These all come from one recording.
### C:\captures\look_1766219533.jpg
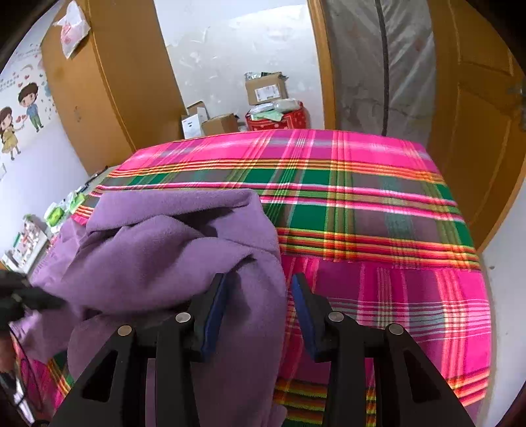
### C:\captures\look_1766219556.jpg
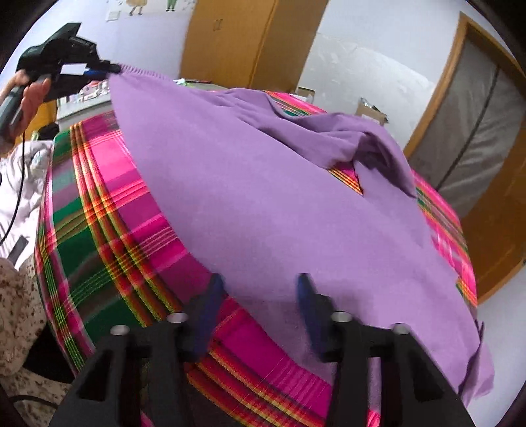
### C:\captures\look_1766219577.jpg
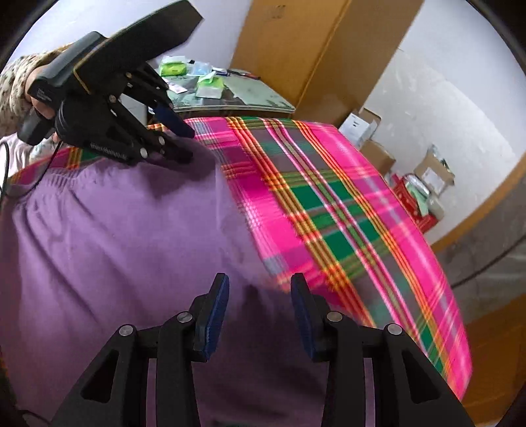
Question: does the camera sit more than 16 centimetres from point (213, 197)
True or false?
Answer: true

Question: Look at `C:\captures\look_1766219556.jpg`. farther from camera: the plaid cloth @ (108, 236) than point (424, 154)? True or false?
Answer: false

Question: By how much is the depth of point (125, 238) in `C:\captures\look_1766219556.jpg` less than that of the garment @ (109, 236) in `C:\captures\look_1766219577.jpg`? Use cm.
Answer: 2.1 centimetres

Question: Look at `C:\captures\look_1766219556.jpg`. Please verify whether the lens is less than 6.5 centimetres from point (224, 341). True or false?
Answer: false

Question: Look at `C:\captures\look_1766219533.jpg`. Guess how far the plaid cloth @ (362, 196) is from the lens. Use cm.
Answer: approx. 21.1 centimetres

